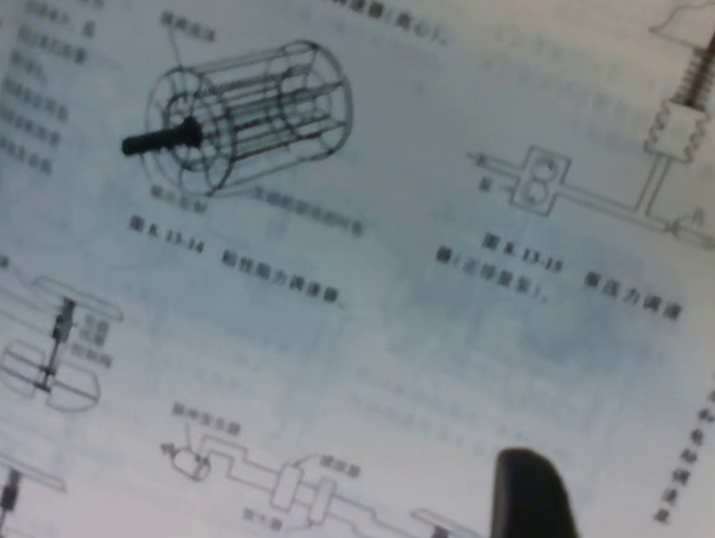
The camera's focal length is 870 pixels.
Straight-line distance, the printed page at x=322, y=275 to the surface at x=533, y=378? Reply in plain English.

The printed page at x=322, y=275 and the surface at x=533, y=378 are 4.0 cm apart.

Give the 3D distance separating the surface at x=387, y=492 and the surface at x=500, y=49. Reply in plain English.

As the crow flies, the surface at x=387, y=492 to the surface at x=500, y=49 is 7.7 cm.

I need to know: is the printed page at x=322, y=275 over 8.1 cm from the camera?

Yes.

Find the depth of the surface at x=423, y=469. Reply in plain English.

The surface at x=423, y=469 is at a depth of 15.1 cm.

